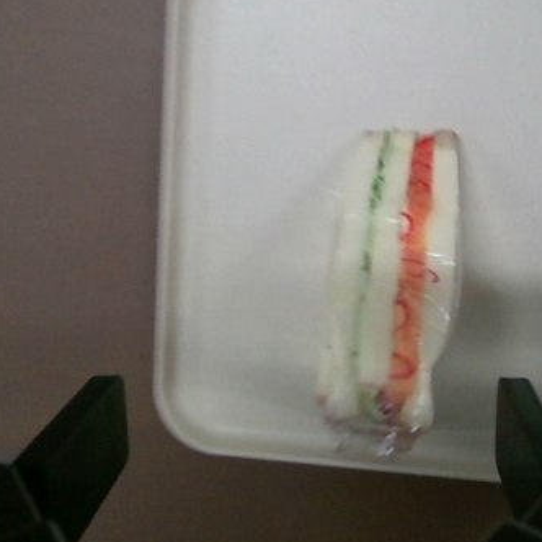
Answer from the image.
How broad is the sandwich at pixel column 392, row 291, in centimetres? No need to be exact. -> 6 cm
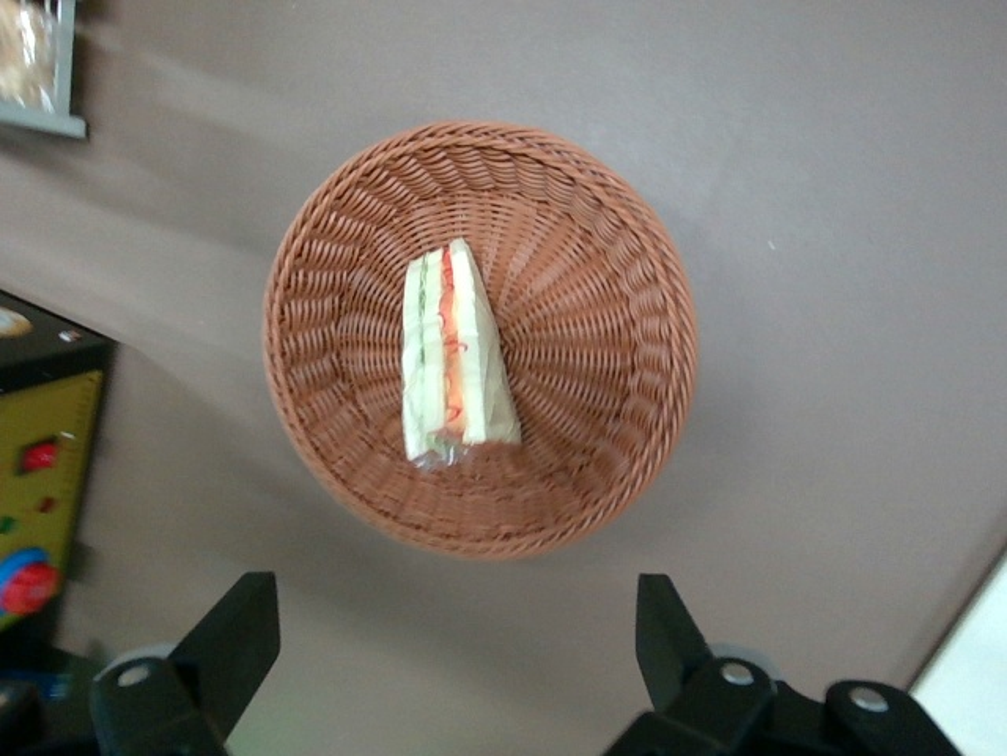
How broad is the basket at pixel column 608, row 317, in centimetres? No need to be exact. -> 29 cm
